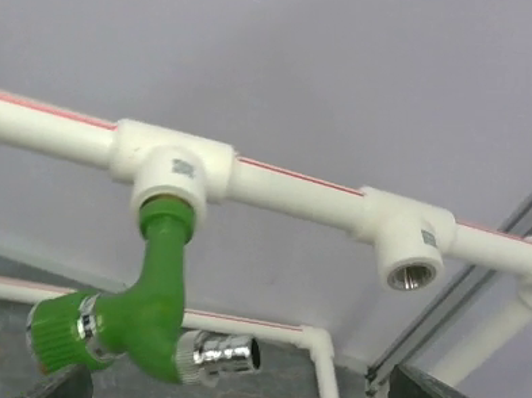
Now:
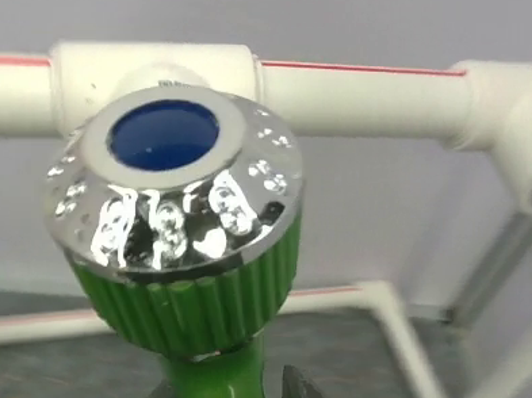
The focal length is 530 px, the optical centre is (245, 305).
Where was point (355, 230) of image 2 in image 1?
[309, 281]
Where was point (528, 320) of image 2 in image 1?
hidden
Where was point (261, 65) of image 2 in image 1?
[237, 160]
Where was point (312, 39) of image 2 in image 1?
[304, 127]
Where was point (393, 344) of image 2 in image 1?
[318, 382]
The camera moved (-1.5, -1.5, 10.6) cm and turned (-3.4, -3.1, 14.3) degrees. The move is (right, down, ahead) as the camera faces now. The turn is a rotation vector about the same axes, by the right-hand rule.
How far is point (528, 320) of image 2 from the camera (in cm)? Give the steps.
In image 1: hidden, so can't triangulate
Estimated depth ≈ 56.4 cm
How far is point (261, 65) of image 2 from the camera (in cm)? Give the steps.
In image 1: (237, 160)
Lens distortion: small
Corrected for the turn = (237, 160) rotated by (3.4, 3.1, -14.3) degrees = (225, 129)
Parallax in y = 129 − 65 = 64 px
Pixels from centre = 129 − 305 = -176 px
Depth = (focal length × move down − pixels from centre × move ahead) ÷ parallax = (530 × (-1.5) − (-176) × 10.6) ÷ 64 = (-795 − (-1865.6)) ÷ 64 = 1070.6 ÷ 64 = 16.7 cm
